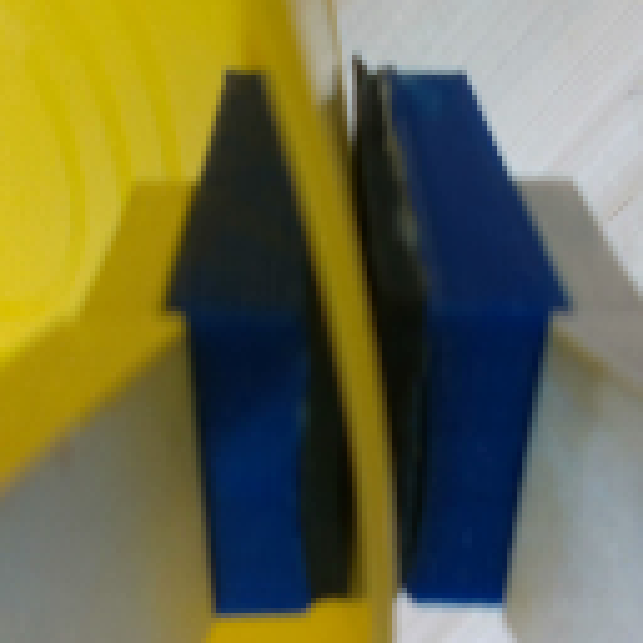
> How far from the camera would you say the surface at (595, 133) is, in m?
About 0.288 m.
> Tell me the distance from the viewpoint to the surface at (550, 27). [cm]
About 27.3 cm.
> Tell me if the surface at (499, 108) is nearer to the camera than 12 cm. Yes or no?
No.
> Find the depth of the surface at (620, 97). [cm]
About 28.2 cm.
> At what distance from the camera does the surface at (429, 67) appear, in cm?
About 28.1 cm.
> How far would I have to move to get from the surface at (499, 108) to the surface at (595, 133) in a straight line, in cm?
About 4.5 cm.
